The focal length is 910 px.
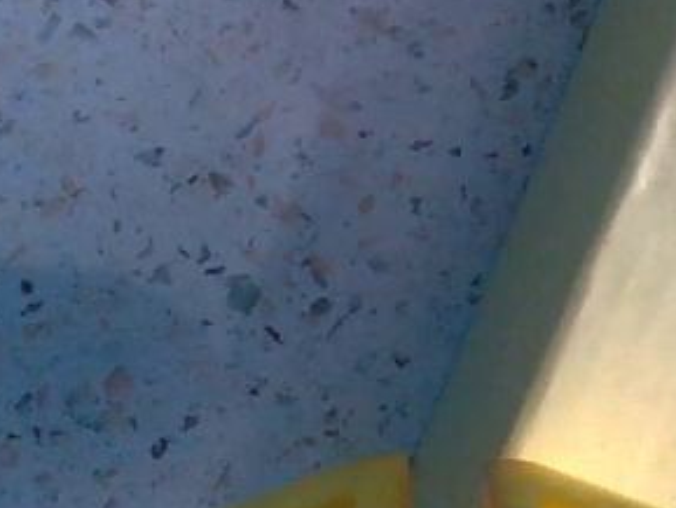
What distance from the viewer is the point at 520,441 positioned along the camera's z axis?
94mm

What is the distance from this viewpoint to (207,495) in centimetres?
12.3

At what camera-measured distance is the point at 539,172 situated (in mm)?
114

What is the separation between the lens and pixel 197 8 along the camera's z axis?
10.7 cm

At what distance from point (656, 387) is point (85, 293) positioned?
0.067 metres

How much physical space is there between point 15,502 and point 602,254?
0.258ft

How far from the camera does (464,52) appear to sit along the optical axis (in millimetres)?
112

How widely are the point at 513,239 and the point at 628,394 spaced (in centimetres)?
2.9

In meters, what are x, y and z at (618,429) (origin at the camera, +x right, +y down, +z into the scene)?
(0.029, 0.018, 0.094)

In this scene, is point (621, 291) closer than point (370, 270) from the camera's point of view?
Yes

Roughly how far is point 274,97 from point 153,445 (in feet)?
0.153

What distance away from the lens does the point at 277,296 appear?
0.117 metres

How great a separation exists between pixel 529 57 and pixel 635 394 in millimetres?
45

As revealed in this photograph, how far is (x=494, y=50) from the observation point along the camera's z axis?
0.369 feet

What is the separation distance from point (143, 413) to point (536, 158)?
5.9 centimetres

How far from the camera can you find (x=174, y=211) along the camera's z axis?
113 mm

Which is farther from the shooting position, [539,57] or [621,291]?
[539,57]

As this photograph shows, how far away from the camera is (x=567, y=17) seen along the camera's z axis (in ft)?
0.370

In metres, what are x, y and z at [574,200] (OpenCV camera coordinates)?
(0.026, -0.006, 0.098)

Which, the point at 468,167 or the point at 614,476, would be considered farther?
the point at 468,167

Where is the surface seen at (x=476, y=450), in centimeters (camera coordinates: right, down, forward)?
(1.5, 2.2, 10.2)
